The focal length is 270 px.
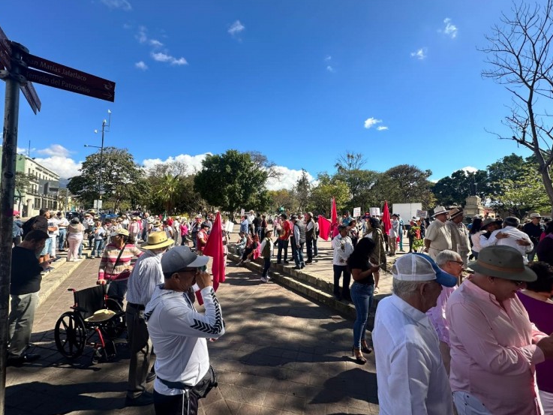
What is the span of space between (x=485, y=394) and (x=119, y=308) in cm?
453

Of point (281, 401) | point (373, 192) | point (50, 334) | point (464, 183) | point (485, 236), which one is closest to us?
point (281, 401)

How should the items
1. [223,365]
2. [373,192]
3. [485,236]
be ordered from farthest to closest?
[373,192]
[485,236]
[223,365]

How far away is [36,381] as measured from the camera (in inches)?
133

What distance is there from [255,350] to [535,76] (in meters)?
10.4

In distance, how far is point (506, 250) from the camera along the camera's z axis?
1.73 m

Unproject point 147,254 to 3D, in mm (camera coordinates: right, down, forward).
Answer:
(-1648, 597, 3541)

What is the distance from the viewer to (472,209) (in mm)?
18897

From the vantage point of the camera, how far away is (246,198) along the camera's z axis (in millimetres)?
35217

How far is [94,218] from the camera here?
1548 cm

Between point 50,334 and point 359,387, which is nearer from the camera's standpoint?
point 359,387

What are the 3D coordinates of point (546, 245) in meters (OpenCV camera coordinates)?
(4.45, 0.63, 4.41)

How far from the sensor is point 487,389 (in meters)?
1.67

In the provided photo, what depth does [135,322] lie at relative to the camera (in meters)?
3.26

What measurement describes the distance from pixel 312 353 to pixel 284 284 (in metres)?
3.88

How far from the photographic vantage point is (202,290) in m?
1.96

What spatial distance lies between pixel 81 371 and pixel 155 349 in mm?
2767

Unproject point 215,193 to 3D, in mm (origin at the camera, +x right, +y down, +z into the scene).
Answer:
(-7674, -1785, 34926)

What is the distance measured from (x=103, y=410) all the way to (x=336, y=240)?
15.0 feet

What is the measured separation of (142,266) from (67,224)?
12591mm

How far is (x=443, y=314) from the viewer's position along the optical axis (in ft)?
9.10

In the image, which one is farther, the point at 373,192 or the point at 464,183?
the point at 464,183
